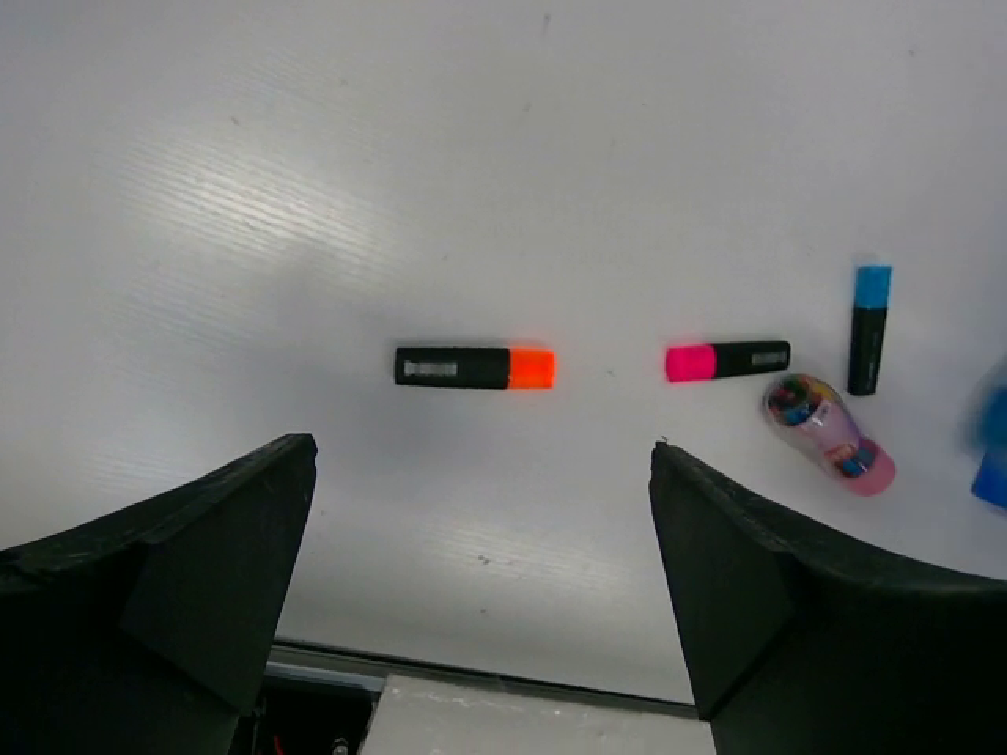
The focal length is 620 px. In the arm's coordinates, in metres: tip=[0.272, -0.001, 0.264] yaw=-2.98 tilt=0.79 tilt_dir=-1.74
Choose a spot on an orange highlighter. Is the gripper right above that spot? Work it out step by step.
Orange highlighter: pixel (420, 365)
Where the gripper would land: (371, 351)
Gap right in the picture ≈ 0.029 m
Gap up in the picture ≈ -0.009 m
Picture right, in the arm's axes = (cos(yaw), sin(yaw)) = (cos(-2.98), sin(-2.98)) = (-0.987, -0.161)
Picture up, in the arm's axes = (-sin(yaw), cos(yaw)) = (0.161, -0.987)
Move = gap right × picture right + gap up × picture up = 0.029 × (-0.987, -0.161) + (-0.009) × (0.161, -0.987) = (-0.030, 0.004) m
New position = tip + move = (0.272, -0.001) + (-0.030, 0.004) = (0.242, 0.003) m
Length of the move = √((-0.030)² + 0.004²) = 0.030 m
Lined up (within 0.02 m)? 0.030 ≥ 0.02, so no
